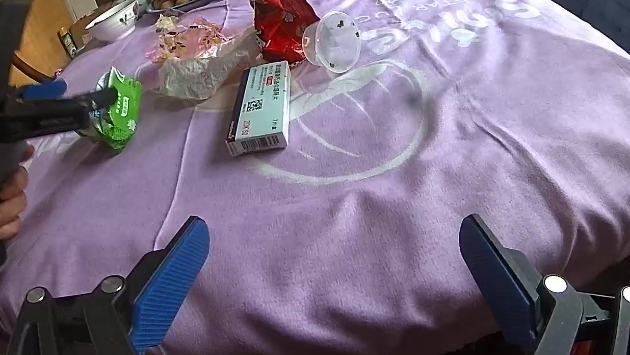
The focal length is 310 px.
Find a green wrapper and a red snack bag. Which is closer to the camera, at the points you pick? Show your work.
Green wrapper: at (111, 125), depth ≈ 23.7 cm
Red snack bag: at (284, 12), depth ≈ 28.5 cm
Depths: 23.7 < 28.5
Closer: green wrapper
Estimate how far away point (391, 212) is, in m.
0.16
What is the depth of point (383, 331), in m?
0.12
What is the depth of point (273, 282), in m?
0.14
